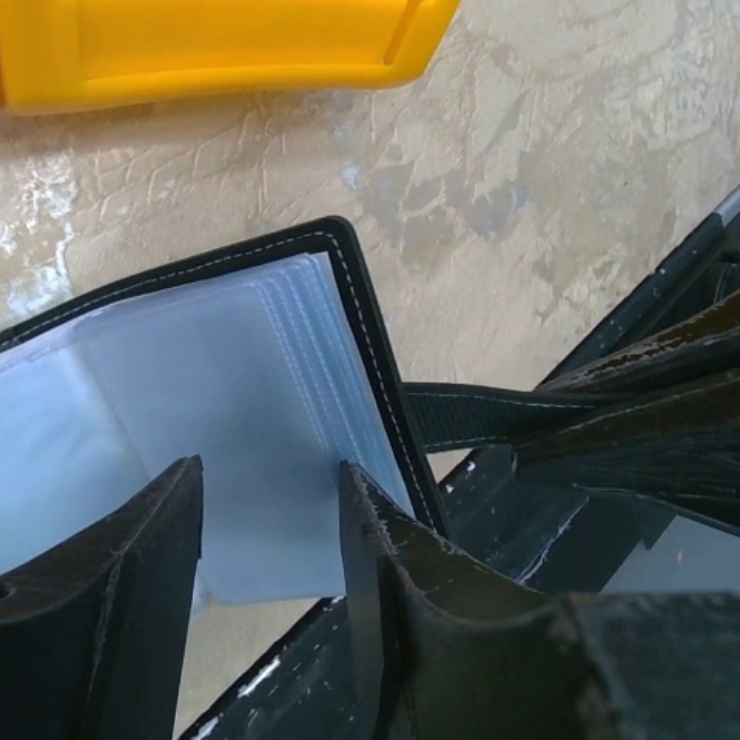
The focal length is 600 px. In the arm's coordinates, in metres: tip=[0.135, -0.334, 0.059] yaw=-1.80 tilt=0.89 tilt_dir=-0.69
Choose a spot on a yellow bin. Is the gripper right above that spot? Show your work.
Yellow bin: pixel (70, 54)
Where the gripper would land: (256, 468)
Gap right in the image ≈ -0.044 m
Gap up in the image ≈ 0.090 m
Image right, in the arm's axes = (cos(yaw), sin(yaw)) = (cos(-1.80), sin(-1.80)) = (-0.227, -0.974)
Image up, in the arm's axes = (-sin(yaw), cos(yaw)) = (0.974, -0.227)
Move = gap right * image right + gap up * image up = -0.044 * (-0.227, -0.974) + 0.090 * (0.974, -0.227) = (0.098, 0.022) m
Goal = tip + move = (0.135, -0.334) + (0.098, 0.022) = (0.233, -0.312) m
Length of the move = sqrt(0.098^2 + 0.022^2) = 0.100 m
Lined up (within 0.02 m)? 0.100 >= 0.02, so no
